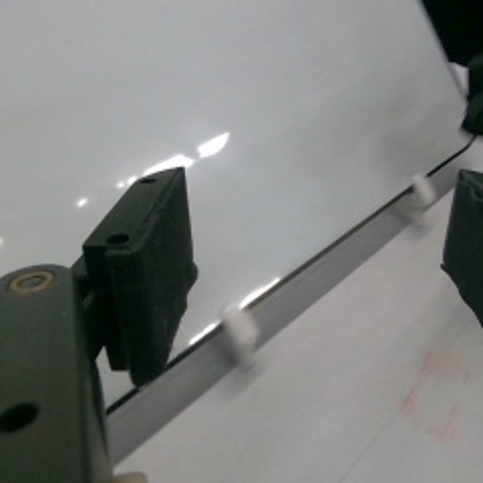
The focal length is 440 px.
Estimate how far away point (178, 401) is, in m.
0.21
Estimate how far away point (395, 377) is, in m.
0.23
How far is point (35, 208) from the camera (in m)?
0.18
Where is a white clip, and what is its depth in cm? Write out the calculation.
Pixel: (238, 323)
Opposite edges: (229, 340), (259, 328)
Size in the image = √((259 - 229)² + (340 - 328)²) = 32 px
Actual size ≈ 1.5 cm
Depth = focal length · actual size / size in the image = 440 · 1.5 / 32 = 20.6 cm
